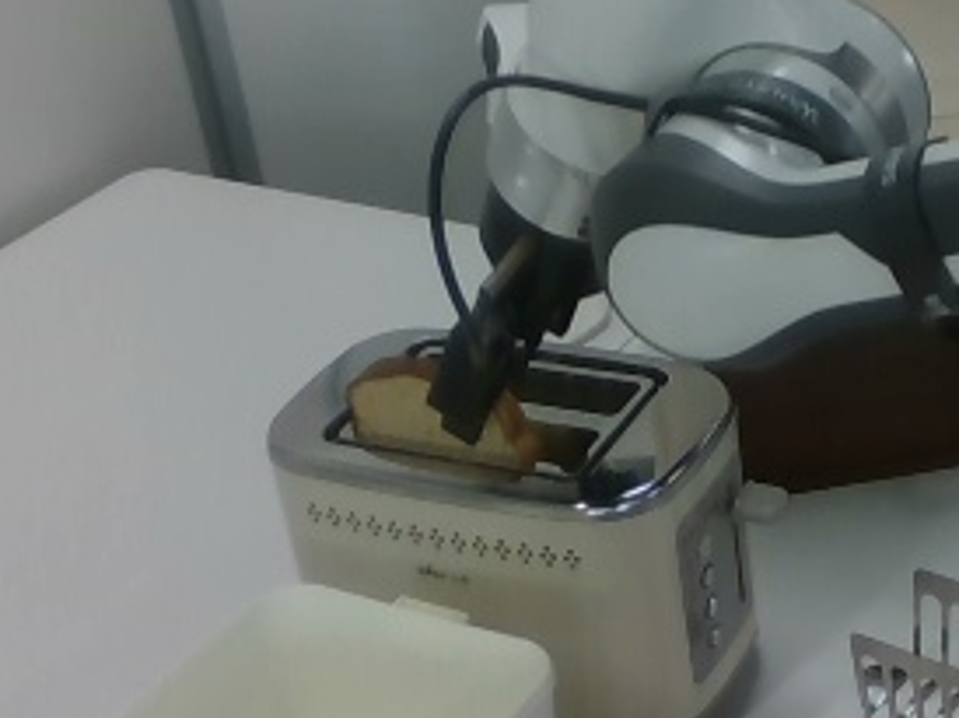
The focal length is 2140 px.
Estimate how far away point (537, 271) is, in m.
1.003
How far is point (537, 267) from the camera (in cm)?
100.1
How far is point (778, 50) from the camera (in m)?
0.874
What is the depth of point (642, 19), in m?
0.861
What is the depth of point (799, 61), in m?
0.868
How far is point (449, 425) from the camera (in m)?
1.085
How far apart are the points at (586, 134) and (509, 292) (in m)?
0.126
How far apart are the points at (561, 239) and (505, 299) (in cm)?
5.5
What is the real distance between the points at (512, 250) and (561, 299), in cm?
3.5
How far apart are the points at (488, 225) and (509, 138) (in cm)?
7.2
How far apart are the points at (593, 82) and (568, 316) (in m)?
0.269
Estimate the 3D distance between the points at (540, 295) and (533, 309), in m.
0.019
